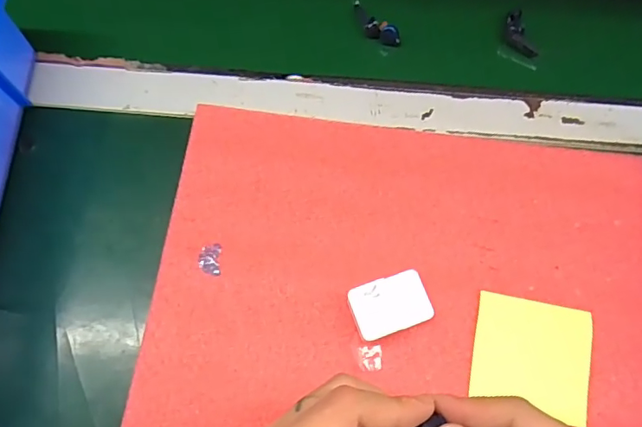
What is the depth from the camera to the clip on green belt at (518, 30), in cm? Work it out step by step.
Opposite edges: (510, 11), (528, 57)
True span across the view ≈ 4.2 cm
Span in pixels = √((528 − 510)² + (57 − 11)²) = 49 px
Focal length ≈ 500 px
Distance = focal length × true span ÷ span in pixels = 500 × 4.2 ÷ 49 = 42.9 cm
